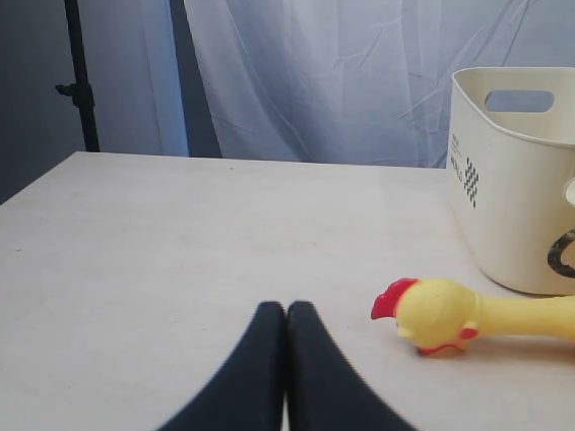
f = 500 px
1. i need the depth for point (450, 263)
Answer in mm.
486 millimetres
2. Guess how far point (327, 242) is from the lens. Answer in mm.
522 millimetres
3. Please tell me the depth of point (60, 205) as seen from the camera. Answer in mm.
602 millimetres
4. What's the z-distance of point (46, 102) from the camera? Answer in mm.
1025 millimetres
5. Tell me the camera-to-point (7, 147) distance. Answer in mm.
1114 millimetres
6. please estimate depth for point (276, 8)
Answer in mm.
798 millimetres
